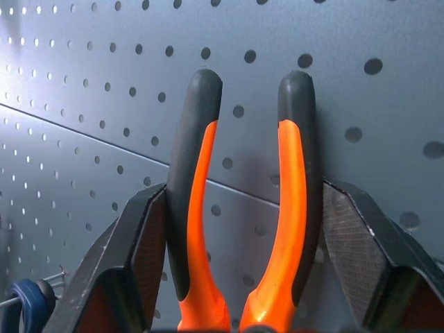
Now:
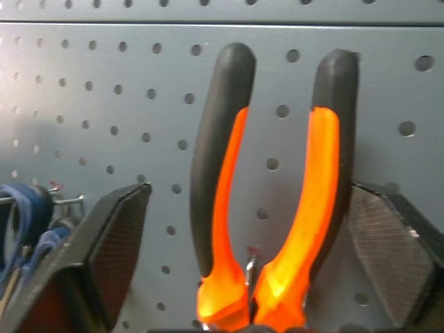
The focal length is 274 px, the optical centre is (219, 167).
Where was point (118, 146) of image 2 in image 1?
hidden
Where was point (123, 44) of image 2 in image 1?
[120, 167]
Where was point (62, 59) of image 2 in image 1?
[72, 163]
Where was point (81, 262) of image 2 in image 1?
on the gripper
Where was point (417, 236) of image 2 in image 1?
on the gripper
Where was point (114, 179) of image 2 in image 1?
hidden
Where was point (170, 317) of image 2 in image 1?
out of view
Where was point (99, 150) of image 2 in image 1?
hidden
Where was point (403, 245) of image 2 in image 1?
on the gripper
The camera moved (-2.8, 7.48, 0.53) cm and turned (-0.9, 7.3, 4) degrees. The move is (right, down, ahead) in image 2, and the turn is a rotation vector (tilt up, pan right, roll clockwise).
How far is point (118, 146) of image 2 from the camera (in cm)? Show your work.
In image 1: hidden, so can't triangulate
Depth by eye ~ 16.4 cm
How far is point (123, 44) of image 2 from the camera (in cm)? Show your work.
In image 1: (120, 167)
Lens distortion: small
With the camera's turn undone = (120, 167) rotated by (0.9, -7.3, -4) degrees = (79, 171)
Shift in y = 171 - 44 = 127 px
Pixels from centre = 171 - 167 = 4 px
Depth = (focal length * move down - pixels from centre * move ahead) / shift = (274 * 7.48 - 4 * 0.53) / 127 = (2049.52 - 2.12) / 127 = 2047.4 / 127 = 16.1 cm
